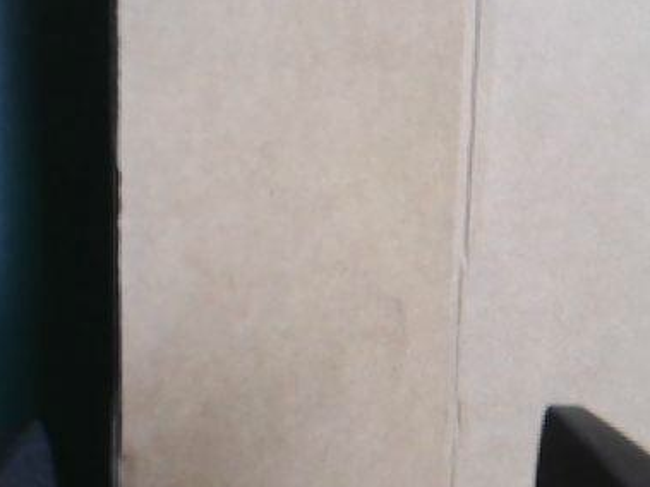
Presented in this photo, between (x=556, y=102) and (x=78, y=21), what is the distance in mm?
124

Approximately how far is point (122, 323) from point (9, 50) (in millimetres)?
51

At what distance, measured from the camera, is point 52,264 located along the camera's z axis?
0.148 m

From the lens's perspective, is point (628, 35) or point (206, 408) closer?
point (206, 408)

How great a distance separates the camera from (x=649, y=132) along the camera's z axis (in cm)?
24.0

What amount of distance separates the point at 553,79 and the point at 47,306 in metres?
0.137

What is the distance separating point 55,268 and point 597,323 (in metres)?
0.152

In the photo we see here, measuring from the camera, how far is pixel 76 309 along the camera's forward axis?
151 millimetres

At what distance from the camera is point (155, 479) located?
136mm

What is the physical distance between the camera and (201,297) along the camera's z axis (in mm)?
138

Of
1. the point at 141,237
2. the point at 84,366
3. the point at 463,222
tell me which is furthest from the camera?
the point at 463,222

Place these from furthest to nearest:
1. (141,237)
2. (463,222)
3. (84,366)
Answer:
1. (463,222)
2. (84,366)
3. (141,237)

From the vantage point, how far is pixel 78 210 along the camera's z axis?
5.88 inches

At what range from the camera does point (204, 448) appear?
0.465ft

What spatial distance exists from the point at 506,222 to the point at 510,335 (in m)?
0.029

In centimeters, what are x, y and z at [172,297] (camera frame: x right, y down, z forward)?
(-2.4, 0.9, 13.5)

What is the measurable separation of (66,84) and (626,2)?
0.504 ft

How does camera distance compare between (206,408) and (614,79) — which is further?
(614,79)

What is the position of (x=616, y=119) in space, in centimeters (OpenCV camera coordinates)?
(7.8, -3.3, 23.2)

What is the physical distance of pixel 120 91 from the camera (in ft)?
0.413

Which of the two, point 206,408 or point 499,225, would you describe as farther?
point 499,225

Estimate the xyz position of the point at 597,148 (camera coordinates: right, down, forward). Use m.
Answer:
(0.072, -0.025, 0.229)

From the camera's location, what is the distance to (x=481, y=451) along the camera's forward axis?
216mm
